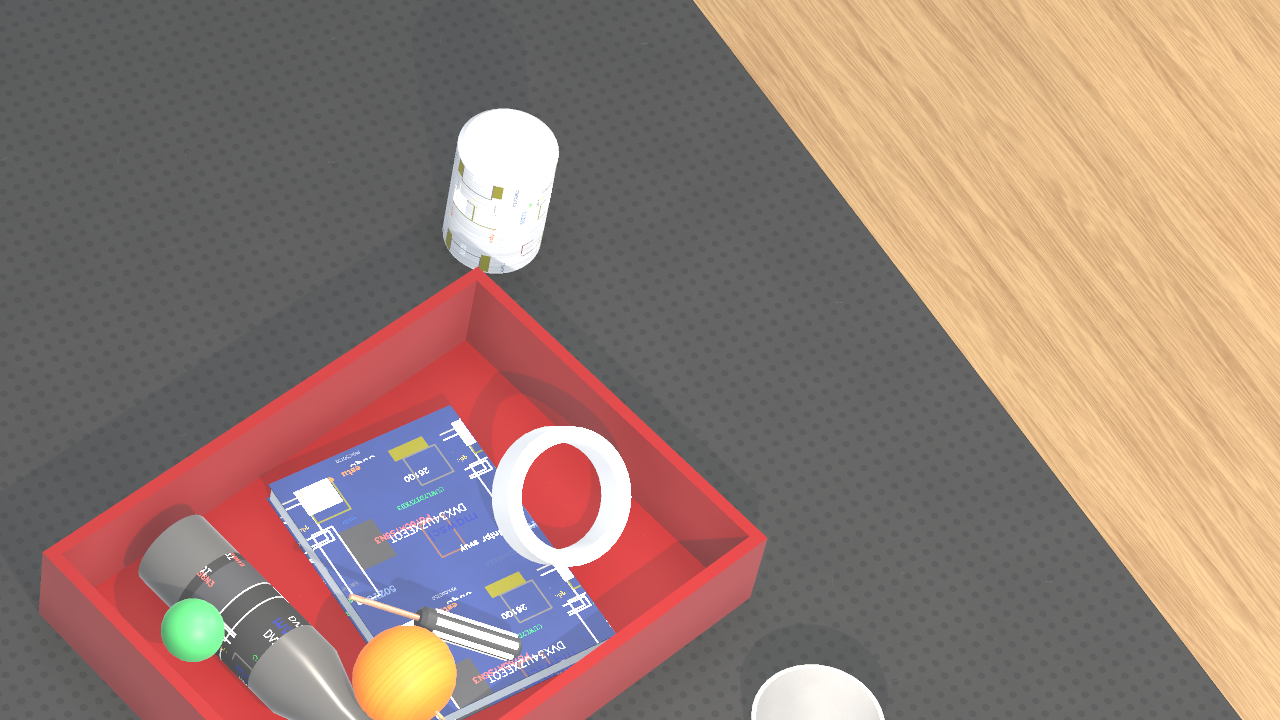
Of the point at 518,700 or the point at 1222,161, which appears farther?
the point at 1222,161

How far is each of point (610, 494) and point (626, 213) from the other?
0.301 metres

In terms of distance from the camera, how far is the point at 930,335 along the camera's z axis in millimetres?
3292

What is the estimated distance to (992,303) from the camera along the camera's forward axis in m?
4.289

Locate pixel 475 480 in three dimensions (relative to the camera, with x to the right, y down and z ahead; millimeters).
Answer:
(-117, 85, 3128)

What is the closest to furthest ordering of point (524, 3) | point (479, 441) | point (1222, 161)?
point (479, 441)
point (524, 3)
point (1222, 161)

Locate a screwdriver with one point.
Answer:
(458, 630)

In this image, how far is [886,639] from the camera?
10.245 ft

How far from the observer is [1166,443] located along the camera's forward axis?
4.217m

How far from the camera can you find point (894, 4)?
4504 millimetres

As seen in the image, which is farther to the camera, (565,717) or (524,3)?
(524,3)

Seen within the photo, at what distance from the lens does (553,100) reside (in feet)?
11.076

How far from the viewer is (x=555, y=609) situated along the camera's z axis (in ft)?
10.081

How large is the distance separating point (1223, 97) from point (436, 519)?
63.69 inches

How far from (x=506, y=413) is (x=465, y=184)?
6.65 inches

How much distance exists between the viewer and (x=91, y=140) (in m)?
3.288

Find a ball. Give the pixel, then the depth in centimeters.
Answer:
(192,630), 295.4 centimeters

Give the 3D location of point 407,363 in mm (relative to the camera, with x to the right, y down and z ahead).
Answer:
(-167, 3, 3177)

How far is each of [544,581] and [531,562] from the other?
18 mm
